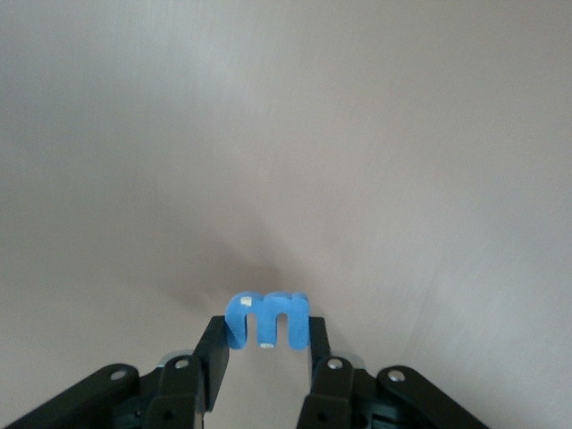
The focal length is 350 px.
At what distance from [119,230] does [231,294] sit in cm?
7.0

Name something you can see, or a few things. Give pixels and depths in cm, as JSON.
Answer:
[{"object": "small blue plastic letter", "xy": [268, 321], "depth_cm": 14.6}]

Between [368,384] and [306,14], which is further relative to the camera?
[306,14]

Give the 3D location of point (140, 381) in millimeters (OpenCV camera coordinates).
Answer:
(-49, 53, 113)

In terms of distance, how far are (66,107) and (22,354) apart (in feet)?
0.45

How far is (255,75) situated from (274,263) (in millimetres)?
99

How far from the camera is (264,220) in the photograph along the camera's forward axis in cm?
18.4

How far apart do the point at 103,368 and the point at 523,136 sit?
21.3 centimetres

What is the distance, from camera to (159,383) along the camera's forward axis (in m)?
0.11

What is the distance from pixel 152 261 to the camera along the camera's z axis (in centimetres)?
18.6

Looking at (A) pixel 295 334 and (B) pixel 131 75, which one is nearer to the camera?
(A) pixel 295 334

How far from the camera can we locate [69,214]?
0.610 ft

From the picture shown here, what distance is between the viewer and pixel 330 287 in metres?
0.18

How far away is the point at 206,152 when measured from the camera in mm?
182

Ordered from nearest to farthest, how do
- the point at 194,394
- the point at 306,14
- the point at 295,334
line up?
the point at 194,394 → the point at 295,334 → the point at 306,14

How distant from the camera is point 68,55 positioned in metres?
0.18

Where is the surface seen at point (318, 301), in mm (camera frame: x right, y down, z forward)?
(16, 45, 185)

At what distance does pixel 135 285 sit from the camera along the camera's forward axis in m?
0.19
